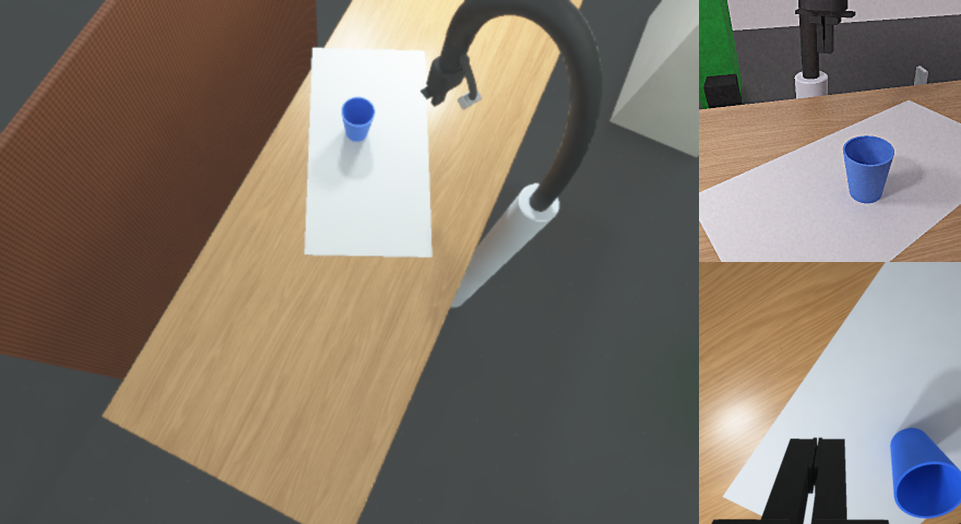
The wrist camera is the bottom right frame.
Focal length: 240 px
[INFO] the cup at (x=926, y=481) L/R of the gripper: right
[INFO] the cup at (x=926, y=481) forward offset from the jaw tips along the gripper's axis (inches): 5.6
